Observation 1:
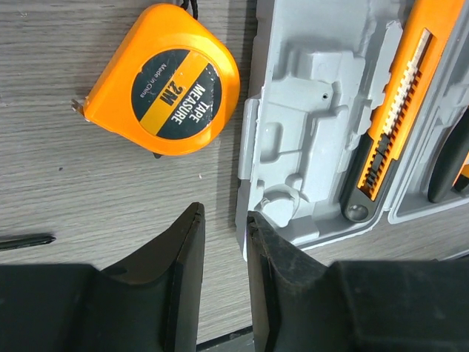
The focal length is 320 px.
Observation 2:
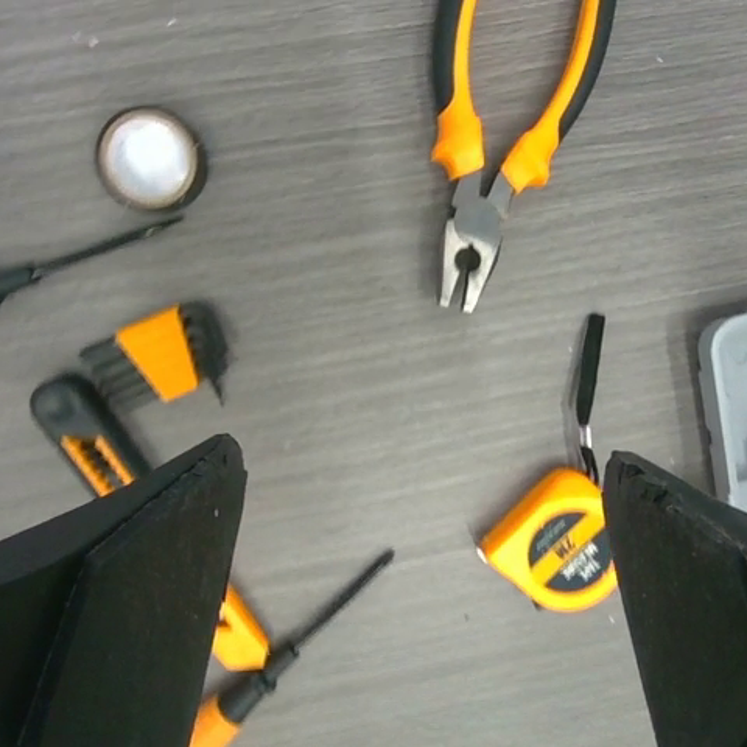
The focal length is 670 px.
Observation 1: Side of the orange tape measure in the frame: left.
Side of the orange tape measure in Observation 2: right.
